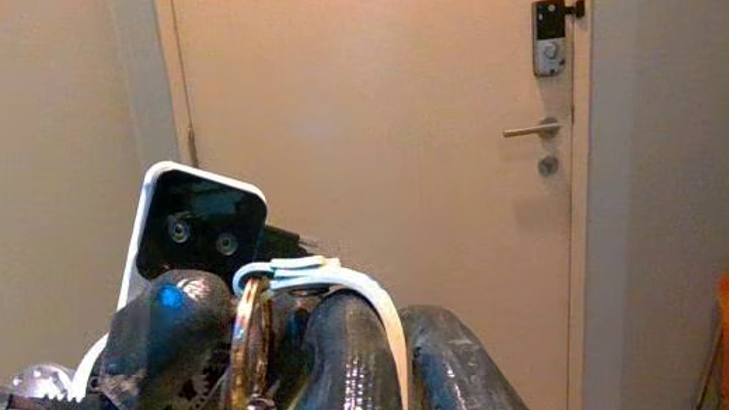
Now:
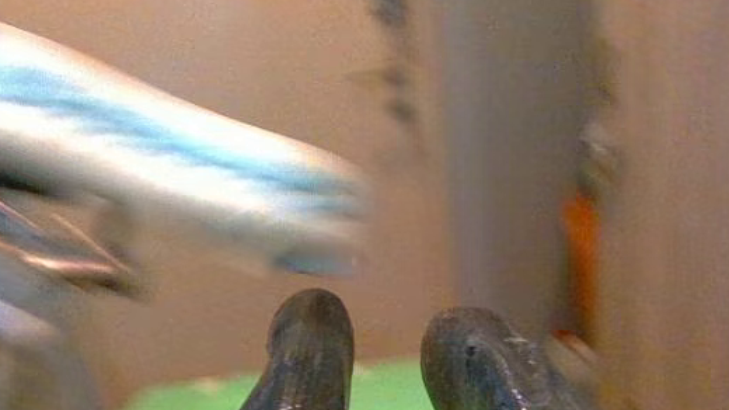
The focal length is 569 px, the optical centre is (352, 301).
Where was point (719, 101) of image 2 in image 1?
out of view
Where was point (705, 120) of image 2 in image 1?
out of view
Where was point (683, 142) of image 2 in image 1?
out of view
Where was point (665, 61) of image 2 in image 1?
out of view
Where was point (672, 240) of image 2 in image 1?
out of view
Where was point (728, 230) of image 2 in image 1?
out of view
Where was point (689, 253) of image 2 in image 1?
out of view
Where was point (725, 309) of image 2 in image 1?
out of view
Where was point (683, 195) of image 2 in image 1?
out of view
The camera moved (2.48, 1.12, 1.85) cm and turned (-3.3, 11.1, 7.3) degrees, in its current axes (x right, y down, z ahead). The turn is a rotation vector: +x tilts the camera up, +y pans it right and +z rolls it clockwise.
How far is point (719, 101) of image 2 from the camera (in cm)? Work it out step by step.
Same point in image 1: out of view, so can't triangulate
Estimated depth ≈ 80.8 cm
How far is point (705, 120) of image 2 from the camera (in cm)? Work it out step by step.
Same point in image 1: out of view, so can't triangulate
Estimated depth ≈ 82.6 cm
